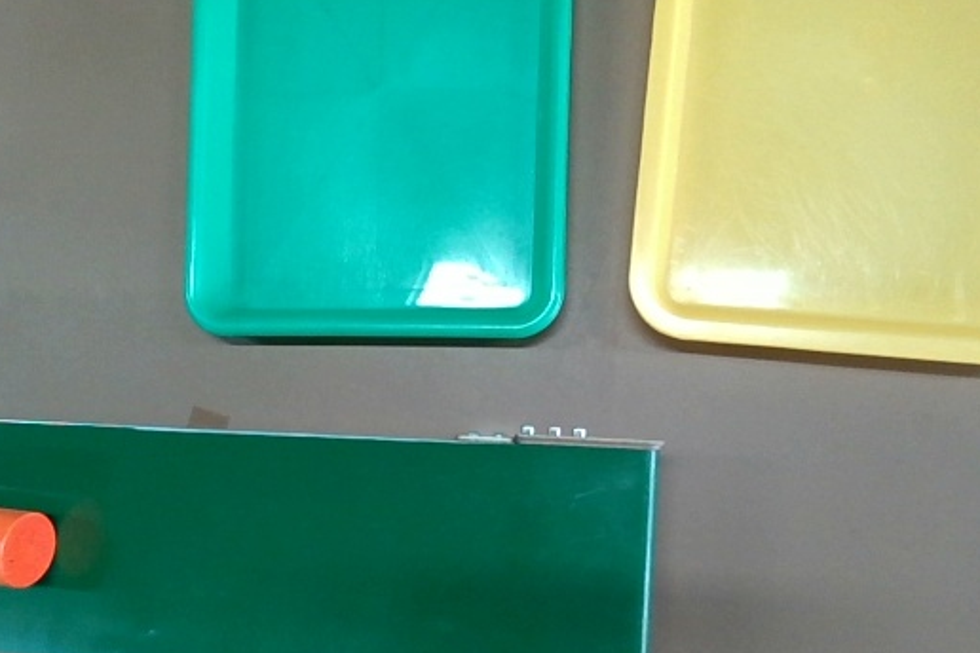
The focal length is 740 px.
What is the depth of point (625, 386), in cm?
46.9
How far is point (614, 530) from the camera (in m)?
0.405
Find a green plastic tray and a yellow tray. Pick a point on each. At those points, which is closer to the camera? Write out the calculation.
Green plastic tray: pixel (380, 124), depth ≈ 49.4 cm
Yellow tray: pixel (853, 186), depth ≈ 44.3 cm
Compare the depths: 44.3 < 49.4
Answer: yellow tray
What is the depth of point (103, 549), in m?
0.455
